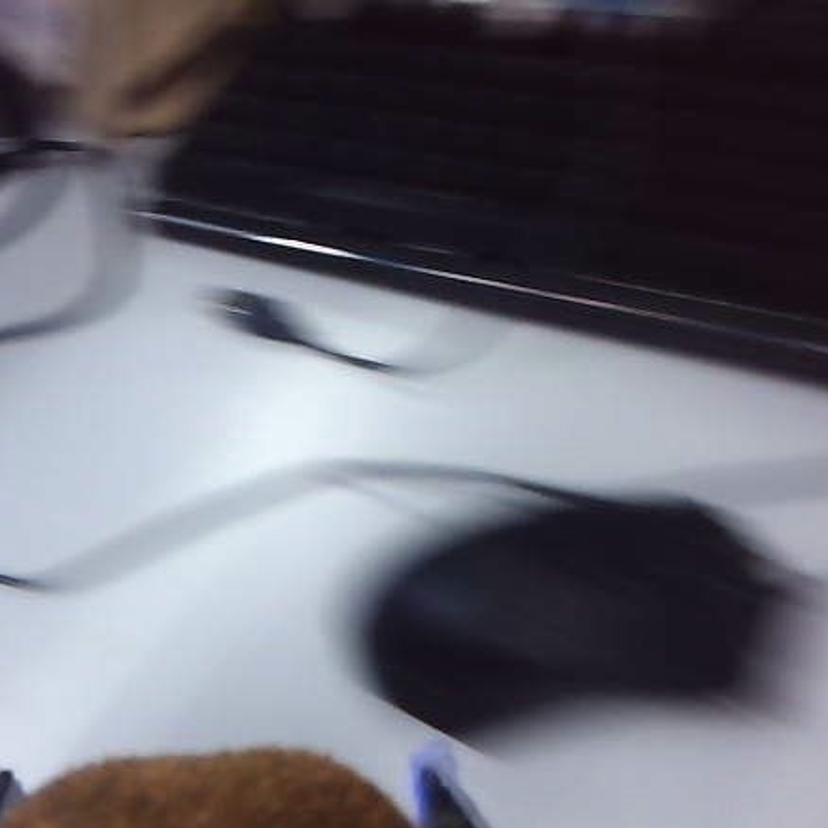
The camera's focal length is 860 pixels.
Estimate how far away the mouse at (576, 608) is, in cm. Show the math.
Physical size ≈ 11.1 cm
Edges: (363, 641), (774, 578)
Size in pixels = √((774 − 363)² + (641 − 578)²) = 416 px
Depth = focal length × physical size / size in pixels = 860 × 11.1 / 416 = 22.9 cm
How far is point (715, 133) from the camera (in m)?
0.301
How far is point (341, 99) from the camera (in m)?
0.351
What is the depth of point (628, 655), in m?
0.213
